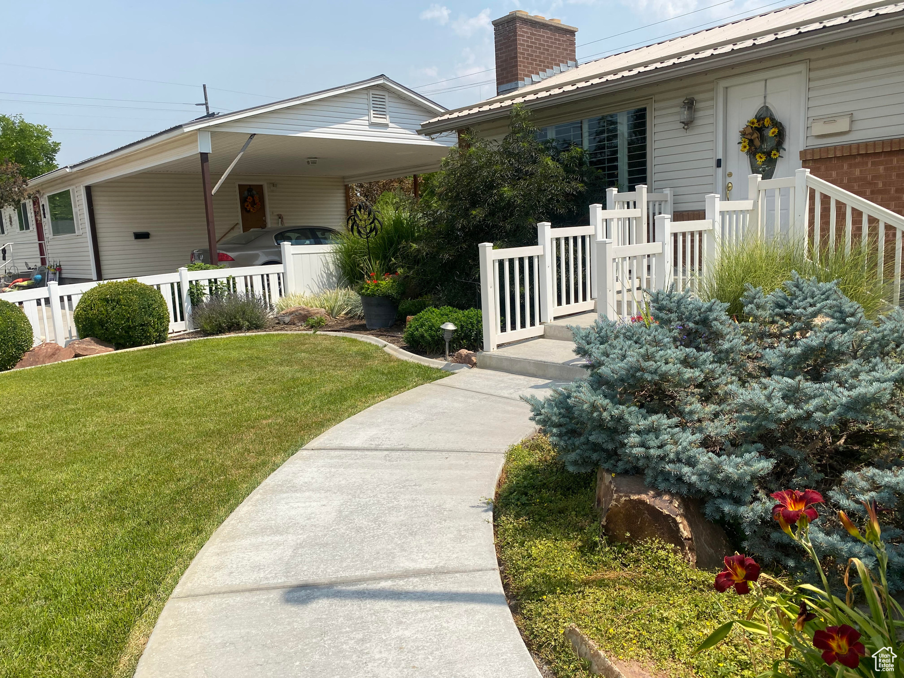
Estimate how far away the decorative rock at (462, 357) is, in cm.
710.9
